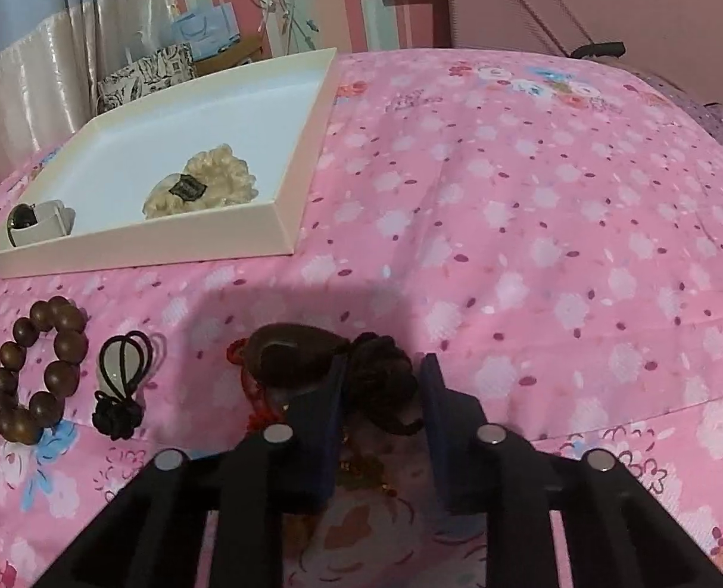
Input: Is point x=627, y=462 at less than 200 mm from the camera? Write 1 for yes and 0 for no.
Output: 1
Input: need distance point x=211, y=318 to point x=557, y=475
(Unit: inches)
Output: Roughly 5.8 in.
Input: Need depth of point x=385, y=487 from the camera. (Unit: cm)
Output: Roughly 10.4 cm.
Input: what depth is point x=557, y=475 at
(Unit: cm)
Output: Roughly 6.4 cm.
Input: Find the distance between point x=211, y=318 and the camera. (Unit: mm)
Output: Roughly 159 mm.
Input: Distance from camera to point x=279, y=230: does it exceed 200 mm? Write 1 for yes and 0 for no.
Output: 0
